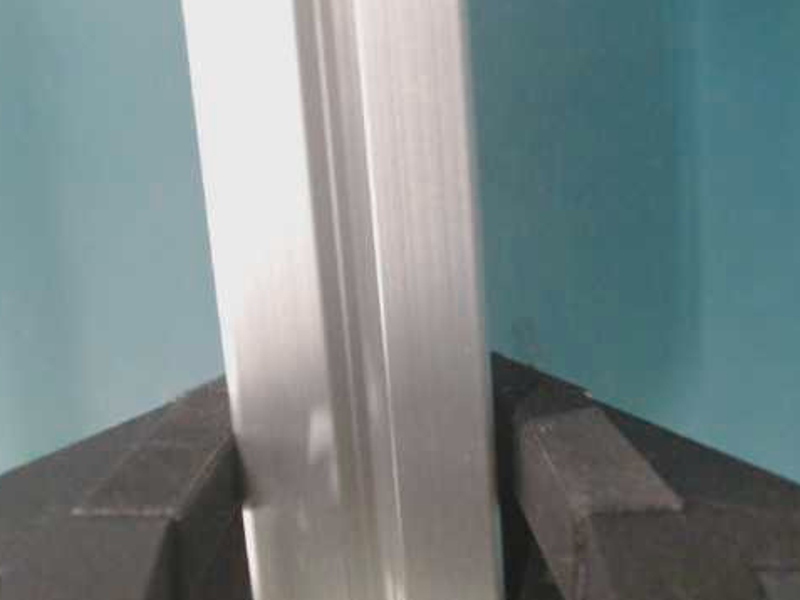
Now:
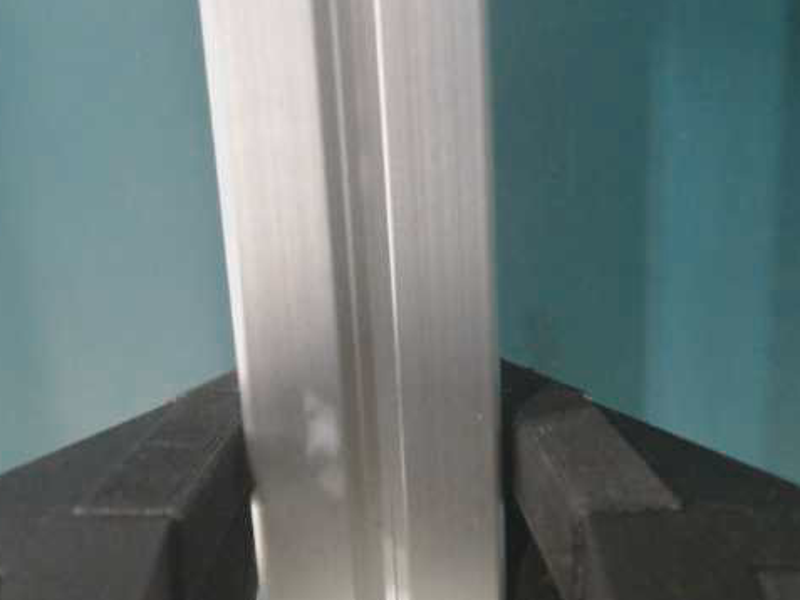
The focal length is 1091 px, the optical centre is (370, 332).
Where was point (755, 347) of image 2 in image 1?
[717, 349]
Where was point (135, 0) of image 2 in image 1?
[164, 35]
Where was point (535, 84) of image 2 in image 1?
[514, 110]
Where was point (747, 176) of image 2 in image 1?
[706, 193]
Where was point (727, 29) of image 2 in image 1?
[684, 62]
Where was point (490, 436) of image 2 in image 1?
moved
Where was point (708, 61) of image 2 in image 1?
[668, 90]
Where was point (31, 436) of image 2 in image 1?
[66, 419]
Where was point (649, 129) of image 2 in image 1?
[617, 150]
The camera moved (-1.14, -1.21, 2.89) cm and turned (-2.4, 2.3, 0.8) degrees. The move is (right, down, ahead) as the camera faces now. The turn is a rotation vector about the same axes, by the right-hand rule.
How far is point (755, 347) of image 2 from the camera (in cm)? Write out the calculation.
Same point in image 1: (717, 349)
Lens distortion: small
Without the rotation = (717, 349) rotated by (2.4, -2.3, -0.8) degrees = (669, 299)
Parallax in x = 669 - 755 = -86 px
Pixels from centre = 669 - 370 = 299 px
Depth = (focal length * move right - pixels from centre * move ahead) / parallax = (1091 * (-1.14) - 299 * 2.89) / (-86) = (-1243.74 - 864.11) / (-86) = -2107.85 / (-86) = 24.5 cm
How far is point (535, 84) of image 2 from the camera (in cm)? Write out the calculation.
Same point in image 1: (514, 110)
Lens distortion: small
Without the rotation = (514, 110) rotated by (2.4, -2.3, -0.8) degrees = (467, 61)
Parallax in x = 467 - 535 = -68 px
Pixels from centre = 467 - 370 = 97 px
Depth = (focal length * move right - pixels from centre * move ahead) / parallax = (1091 * (-1.14) - 97 * 2.89) / (-68) = (-1243.74 - 280.33) / (-68) = -1524.07 / (-68) = 22.4 cm
